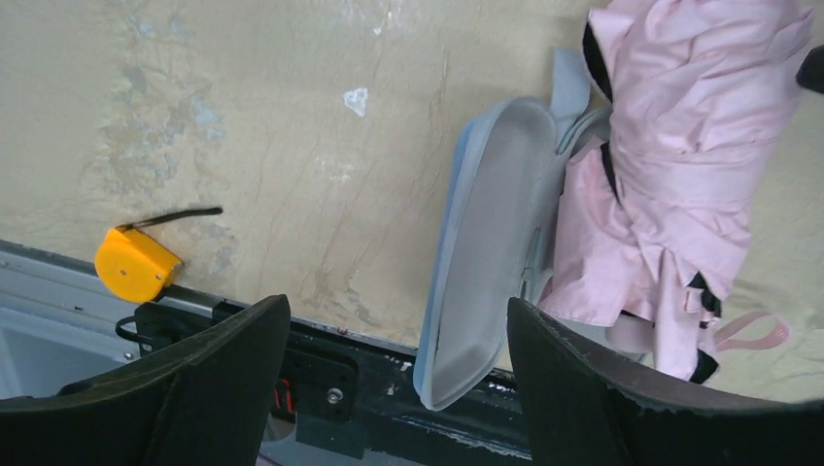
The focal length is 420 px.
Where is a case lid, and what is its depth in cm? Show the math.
Pixel: (516, 141)
Edge pixels: (429, 409), (562, 49)
Span in the image = √((562 - 429)² + (409 - 49)²) = 384 px
Actual span ≈ 21.2 cm
Distance = focal length · actual span / span in the image = 420 · 21.2 / 384 = 23.2 cm
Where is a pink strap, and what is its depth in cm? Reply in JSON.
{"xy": [776, 337], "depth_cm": 27.8}
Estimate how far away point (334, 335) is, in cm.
34.6
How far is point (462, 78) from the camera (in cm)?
24.6
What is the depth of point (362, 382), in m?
0.36
